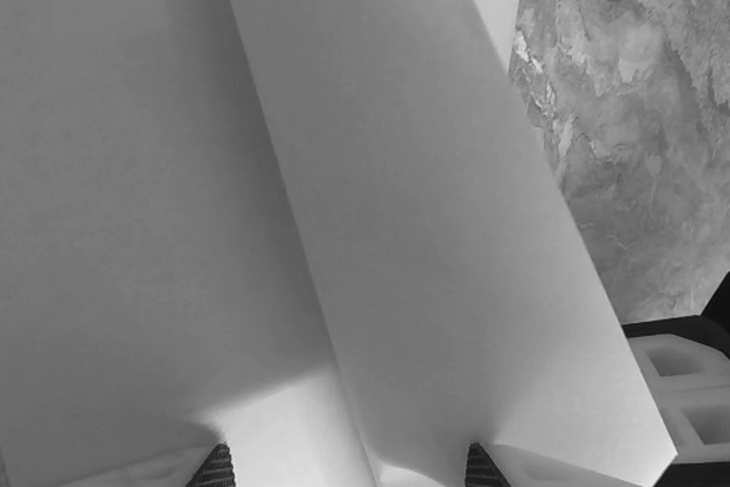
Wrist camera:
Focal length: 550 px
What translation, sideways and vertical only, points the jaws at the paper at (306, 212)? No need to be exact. left: 0 inches and up: 2 inches
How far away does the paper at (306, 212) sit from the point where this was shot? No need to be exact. 3 inches
